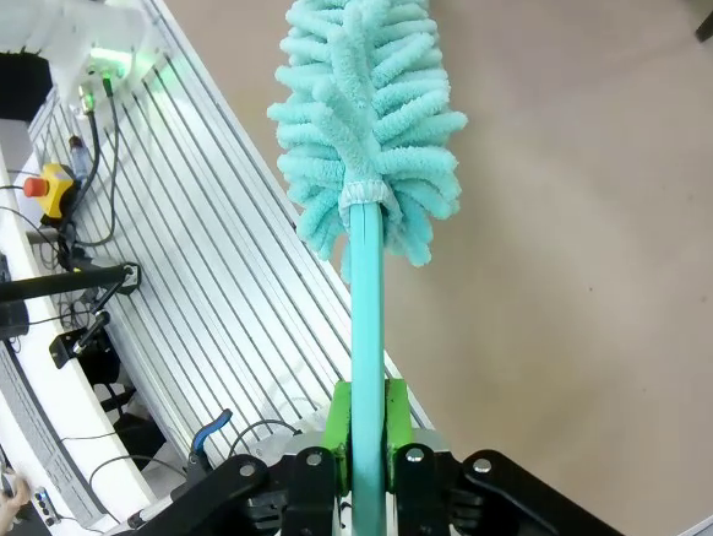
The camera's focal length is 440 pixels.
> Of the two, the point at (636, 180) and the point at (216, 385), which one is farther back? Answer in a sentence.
Ranking the point at (636, 180) and the point at (216, 385) by depth, the farther comes out as the point at (216, 385).
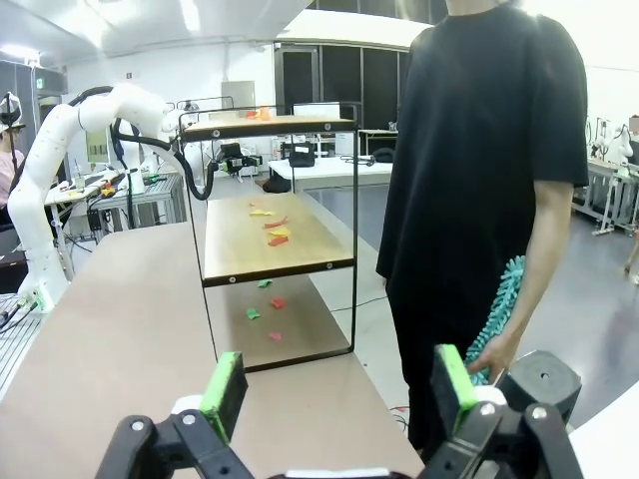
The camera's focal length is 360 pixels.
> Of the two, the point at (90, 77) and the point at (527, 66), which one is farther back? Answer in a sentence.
Ranking the point at (90, 77) and the point at (527, 66) by depth, the farther comes out as the point at (90, 77).
